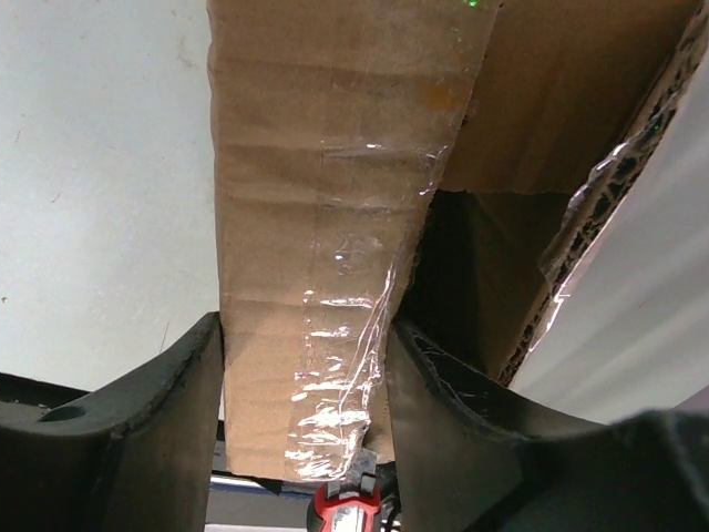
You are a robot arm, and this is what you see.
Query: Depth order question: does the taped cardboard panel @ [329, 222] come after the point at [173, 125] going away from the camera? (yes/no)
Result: No.
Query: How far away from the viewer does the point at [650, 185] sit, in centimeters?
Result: 35.0 cm.
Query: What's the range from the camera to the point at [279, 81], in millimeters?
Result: 93 mm.
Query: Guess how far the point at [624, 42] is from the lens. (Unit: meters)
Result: 0.105 m.
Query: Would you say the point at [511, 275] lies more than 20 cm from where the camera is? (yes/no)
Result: No.
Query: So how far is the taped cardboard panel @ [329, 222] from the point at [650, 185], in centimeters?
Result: 32.3 cm.
